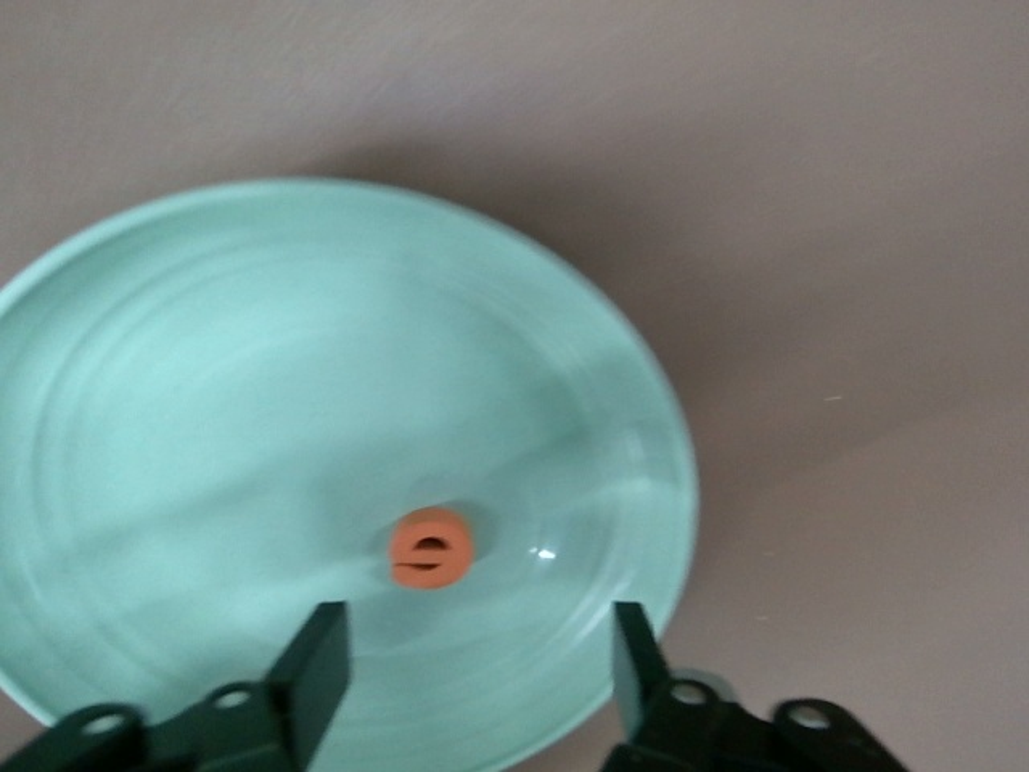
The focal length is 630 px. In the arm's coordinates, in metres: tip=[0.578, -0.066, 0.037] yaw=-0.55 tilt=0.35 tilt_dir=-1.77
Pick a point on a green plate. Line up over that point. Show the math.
Green plate: pixel (251, 370)
Where the gripper would land: (473, 557)
Offset right in the image ≈ -0.056 m
Offset up in the image ≈ 0.063 m
Image right, in the arm's axes = (cos(yaw), sin(yaw)) = (cos(-0.55), sin(-0.55)) = (0.853, -0.523)
Image up, in the arm's axes = (-sin(yaw), cos(yaw)) = (0.523, 0.853)
Move = offset right · image right + offset up · image up = -0.056 · (0.853, -0.523) + 0.063 · (0.523, 0.853) = (-0.015, 0.083) m
Goal = tip + move = (0.578, -0.066) + (-0.015, 0.083) = (0.563, 0.017) m
Length of the move = √((-0.015)² + 0.083²) = 0.084 m
Lined up before the move (within 0.02 m)? 0.084 ≥ 0.02, so no
